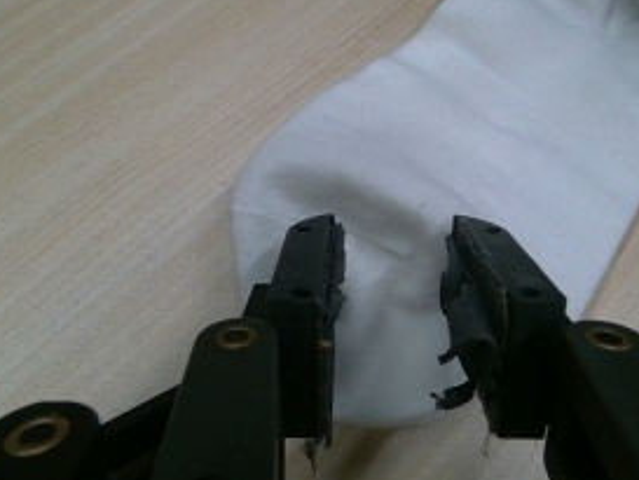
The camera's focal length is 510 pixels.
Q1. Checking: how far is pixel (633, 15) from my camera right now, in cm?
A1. 16.6 cm

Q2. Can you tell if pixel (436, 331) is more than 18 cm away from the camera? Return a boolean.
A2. False

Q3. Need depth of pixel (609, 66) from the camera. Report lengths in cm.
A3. 15.7 cm

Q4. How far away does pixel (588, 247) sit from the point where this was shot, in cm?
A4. 12.6 cm

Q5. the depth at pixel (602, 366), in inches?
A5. 2.3 in

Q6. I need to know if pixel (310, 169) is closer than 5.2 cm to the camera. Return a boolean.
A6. False

